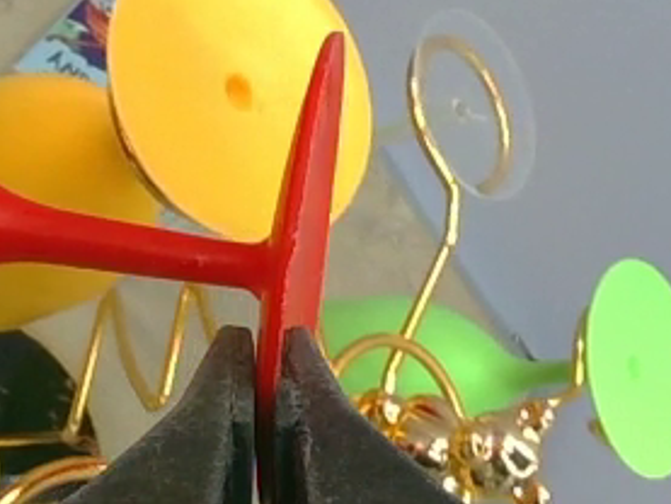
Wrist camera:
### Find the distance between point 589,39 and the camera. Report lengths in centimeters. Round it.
Around 63 centimeters.

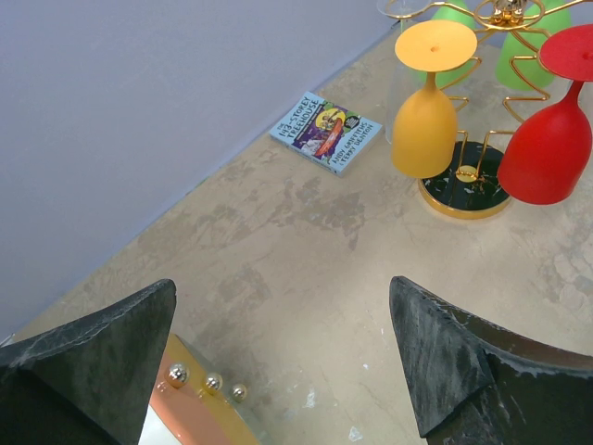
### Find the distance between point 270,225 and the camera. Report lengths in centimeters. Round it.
Around 65 centimeters.

